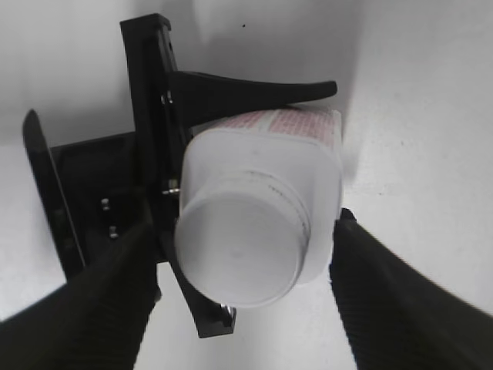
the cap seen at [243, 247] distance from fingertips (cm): 1.7
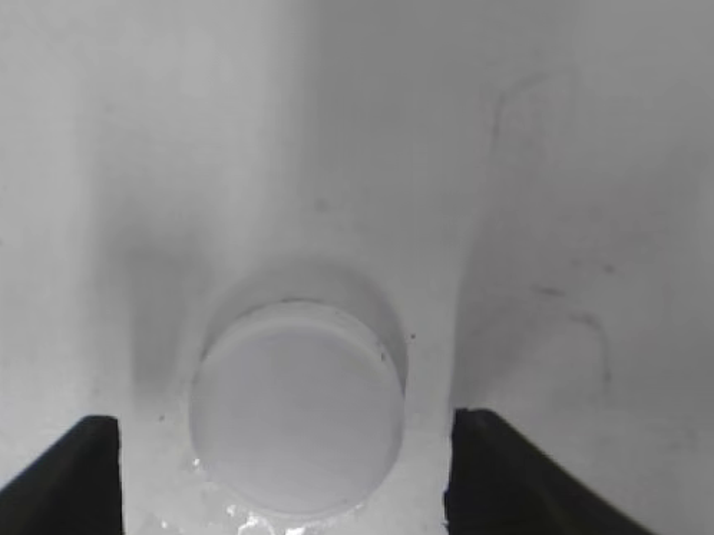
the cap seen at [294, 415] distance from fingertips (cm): 1.1
